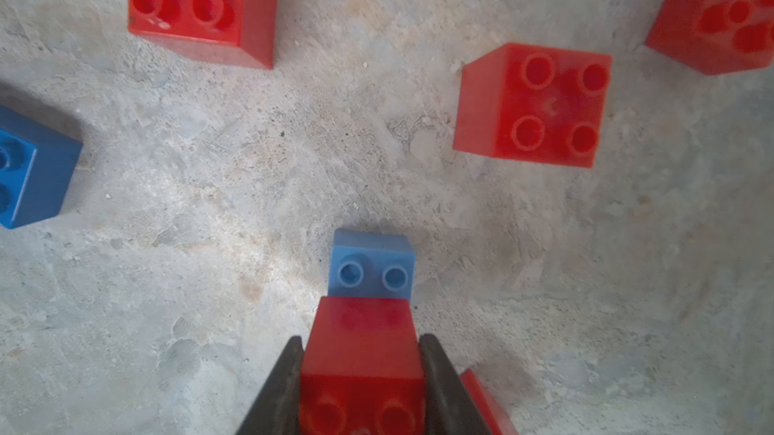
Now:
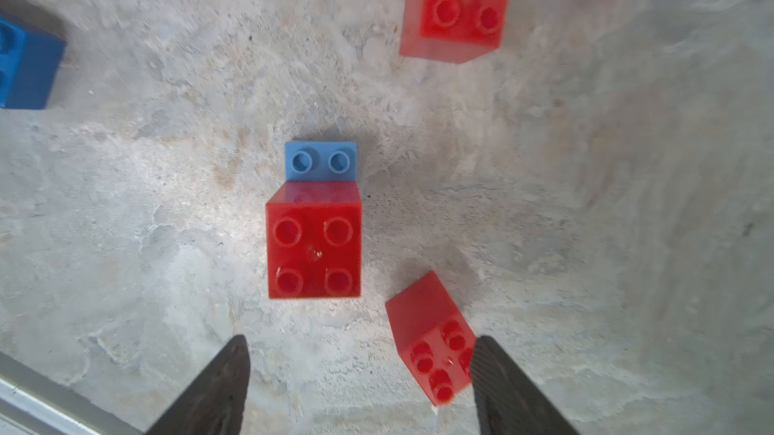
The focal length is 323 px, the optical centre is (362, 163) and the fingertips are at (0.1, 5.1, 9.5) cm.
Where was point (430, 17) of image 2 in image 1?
[507, 137]
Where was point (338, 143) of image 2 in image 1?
[393, 251]
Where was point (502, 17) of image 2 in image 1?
[598, 134]
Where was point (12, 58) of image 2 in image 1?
[21, 175]
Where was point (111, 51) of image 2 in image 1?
[130, 151]
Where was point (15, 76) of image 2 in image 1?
[24, 193]
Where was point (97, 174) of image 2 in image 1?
[112, 283]
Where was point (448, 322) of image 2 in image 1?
out of view
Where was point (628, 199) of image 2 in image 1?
[731, 310]
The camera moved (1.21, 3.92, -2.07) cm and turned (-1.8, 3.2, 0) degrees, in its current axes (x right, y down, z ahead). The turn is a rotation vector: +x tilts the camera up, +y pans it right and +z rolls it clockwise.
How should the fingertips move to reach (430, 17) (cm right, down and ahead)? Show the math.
Same point in image 1: (507, 137)
Lens distortion: small, but non-square pixels can throw off triangulation
Depth ≈ 12.0 cm
Right of the camera ≈ 2.5 cm
Down from the camera ≈ -5.1 cm
Offset = (right, down, depth) − fingertips = (2.5, -5.1, 12.0) − (0.1, 5.1, 9.5) = (2.4, -10.2, 2.5) cm
Is that point where the fingertips would close? no
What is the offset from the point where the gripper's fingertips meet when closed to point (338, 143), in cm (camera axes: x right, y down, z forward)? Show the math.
Same point in image 1: (393, 251)
Lens distortion: small
Corrected for the turn = (393, 251) rotated by (1.8, -3.2, 0) degrees = (375, 240)
Parallax in y = 240 − 143 = 97 px
Pixels from centre = 240 − 163 = 77 px
Depth = (focal length × move down − pixels from centre × move ahead) / parallax = (323 × 3.92 − 77 × (-2.07)) / 97 = (1266.16 − (-159.39)) / 97 = 1425.55 / 97 = 14.7 cm
Right of the camera = (x − centre x) × depth / focal length = (338 − 362) × 14.7 / 323 = -1.1 cm
Down from the camera = (y − centre y) × depth / focal length = (143 − 163) × 14.7 / 323 = -0.9 cm
Offset = (right, down, depth) − fingertips = (-1.1, -0.9, 14.7) − (0.1, 5.1, 9.5) = (-1.2, -6.0, 5.2) cm
Is that point where the fingertips would close? no
